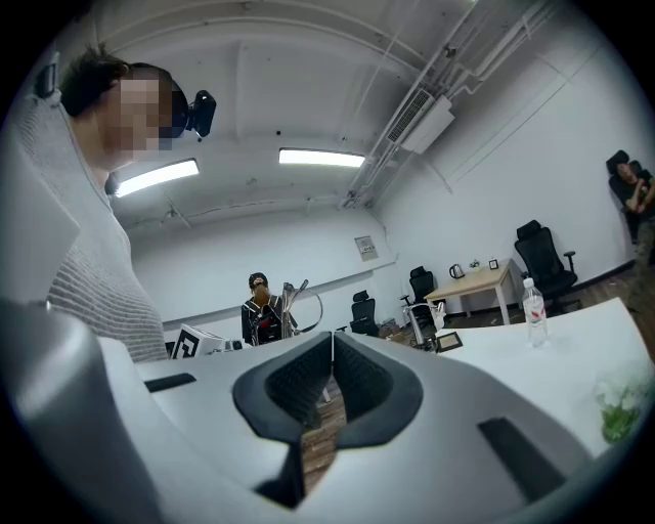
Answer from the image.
<question>Give me the depth of pixel [349, 133].</question>
<answer>It's about 2.13 metres away.</answer>
<question>How far away from the viewer does pixel [318, 181] sit?</question>
<answer>It's 2.86 metres away.</answer>
<question>Please tell me the depth of pixel [352, 318] as seen from the camera.</question>
<answer>It's roughly 2.90 metres from the lens.</answer>
<question>Give the depth of pixel [323, 154] relative to the camera.</question>
<answer>I'd estimate 1.76 metres.</answer>
<question>Pick the farther one: pixel [280, 144] or pixel [285, 176].</question>
<answer>Pixel [285, 176], by depth.</answer>
<question>Estimate how far from the lens pixel [315, 271] is.</question>
<answer>It's about 2.92 metres away.</answer>
<question>What is the true 3D distance from pixel [323, 154] to pixel [315, 271]?</question>
<answer>Looks like 1.98 metres.</answer>
